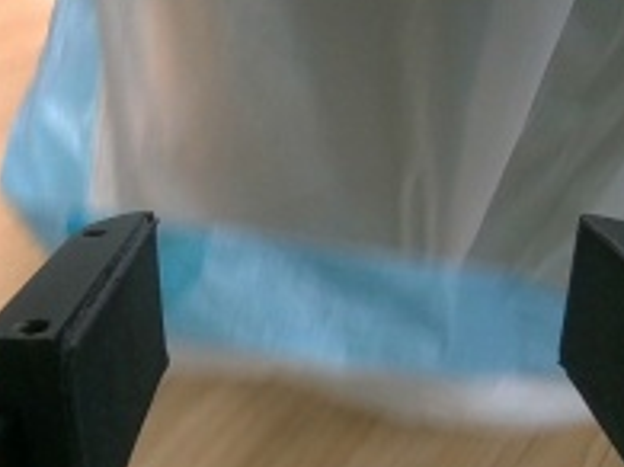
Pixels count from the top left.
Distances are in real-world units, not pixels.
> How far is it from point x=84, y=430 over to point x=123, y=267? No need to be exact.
23 mm
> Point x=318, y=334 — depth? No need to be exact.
232 mm
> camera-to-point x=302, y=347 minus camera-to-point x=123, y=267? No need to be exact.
144 mm
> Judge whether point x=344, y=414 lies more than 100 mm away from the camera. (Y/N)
Y
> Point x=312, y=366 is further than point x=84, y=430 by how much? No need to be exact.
165 mm
